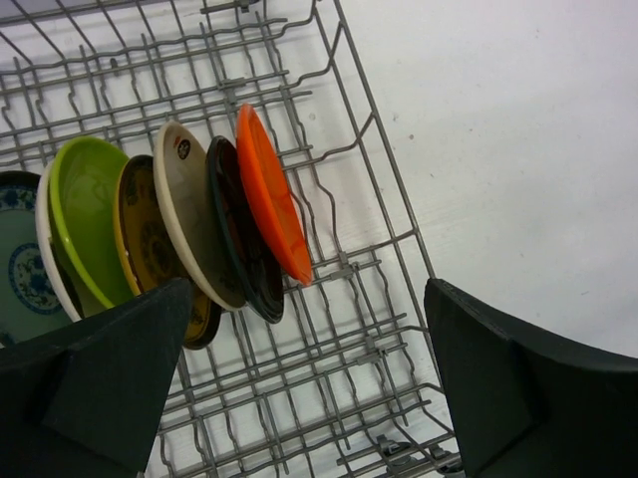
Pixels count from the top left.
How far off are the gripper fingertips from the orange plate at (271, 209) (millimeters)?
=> I'd put it at 105 millimeters.
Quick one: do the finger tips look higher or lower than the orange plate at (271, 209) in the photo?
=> In the photo, the finger tips appear lower than the orange plate at (271, 209).
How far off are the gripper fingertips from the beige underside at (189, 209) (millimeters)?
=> I'd put it at 149 millimeters.
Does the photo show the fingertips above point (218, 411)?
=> Yes.
